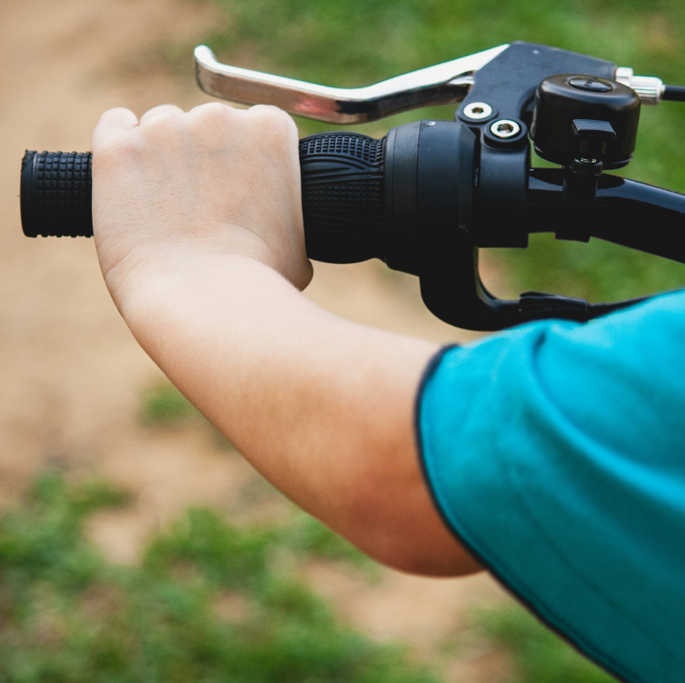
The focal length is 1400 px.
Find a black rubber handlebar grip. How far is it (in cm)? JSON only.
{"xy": [322, 195], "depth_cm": 46.0}
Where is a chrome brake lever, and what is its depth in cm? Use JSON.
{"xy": [342, 99], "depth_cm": 48.1}
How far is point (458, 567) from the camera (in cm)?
38.2
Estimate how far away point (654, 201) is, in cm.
44.4
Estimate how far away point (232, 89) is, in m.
0.484
